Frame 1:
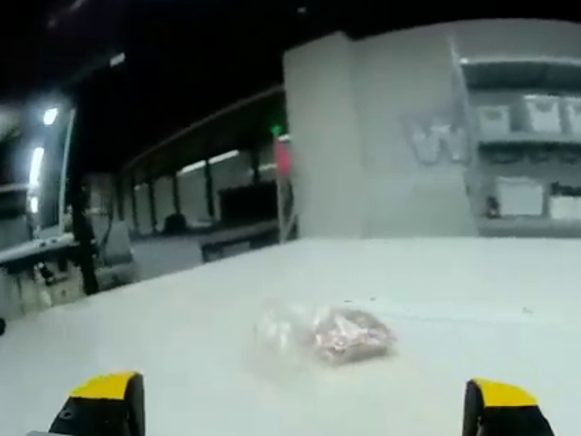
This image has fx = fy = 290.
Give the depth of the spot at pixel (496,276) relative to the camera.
38.0 centimetres

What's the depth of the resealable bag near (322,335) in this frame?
24.2 centimetres

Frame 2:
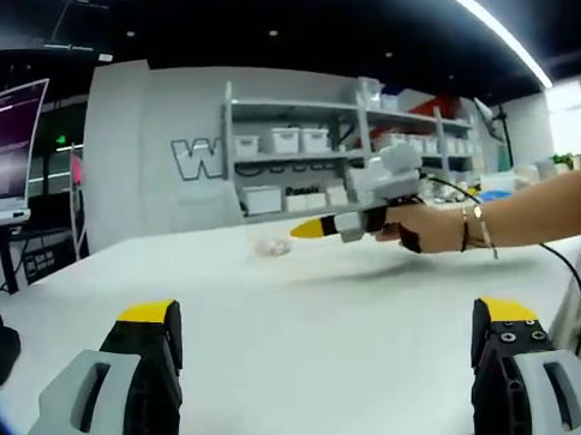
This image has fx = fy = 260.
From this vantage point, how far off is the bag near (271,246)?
51.3 centimetres

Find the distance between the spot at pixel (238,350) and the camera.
17.9 centimetres

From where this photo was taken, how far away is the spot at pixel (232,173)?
229.3 centimetres

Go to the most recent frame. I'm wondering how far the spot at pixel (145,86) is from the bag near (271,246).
304.3 centimetres

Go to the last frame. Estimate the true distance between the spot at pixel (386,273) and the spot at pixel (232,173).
214.2 centimetres

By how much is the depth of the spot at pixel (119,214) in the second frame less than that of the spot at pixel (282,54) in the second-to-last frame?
64.9 centimetres

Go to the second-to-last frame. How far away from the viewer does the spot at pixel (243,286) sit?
49.5 centimetres

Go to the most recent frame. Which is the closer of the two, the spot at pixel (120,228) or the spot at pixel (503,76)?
the spot at pixel (120,228)

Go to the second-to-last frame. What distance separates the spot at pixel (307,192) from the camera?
283.1 centimetres

